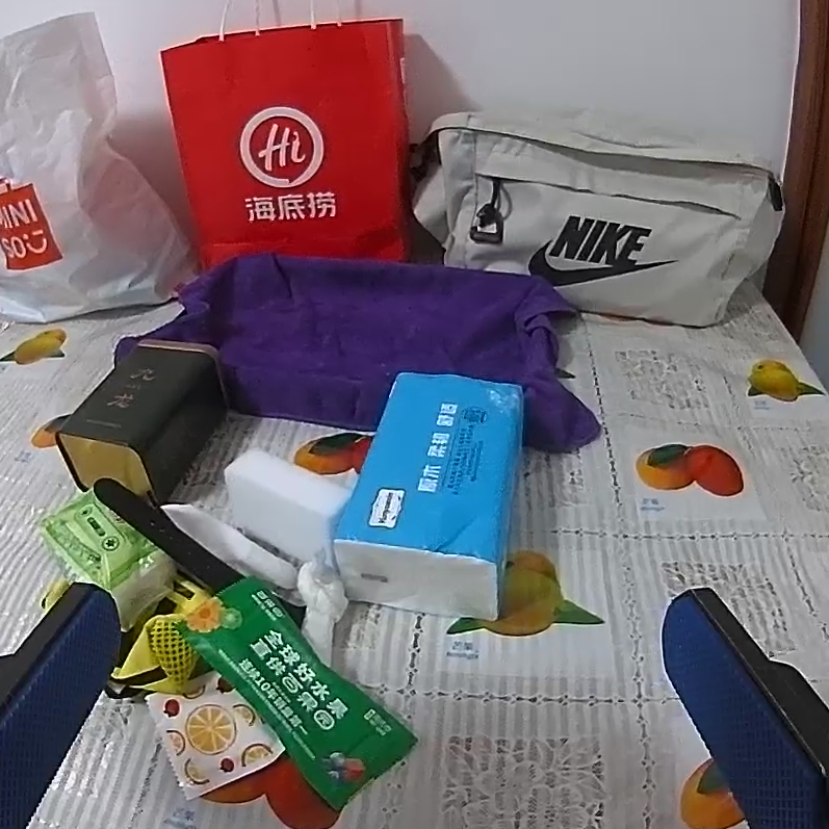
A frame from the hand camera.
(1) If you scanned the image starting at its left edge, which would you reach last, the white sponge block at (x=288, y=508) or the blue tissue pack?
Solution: The blue tissue pack
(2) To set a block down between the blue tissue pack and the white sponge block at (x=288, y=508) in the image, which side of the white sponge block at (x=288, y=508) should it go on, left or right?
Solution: Right
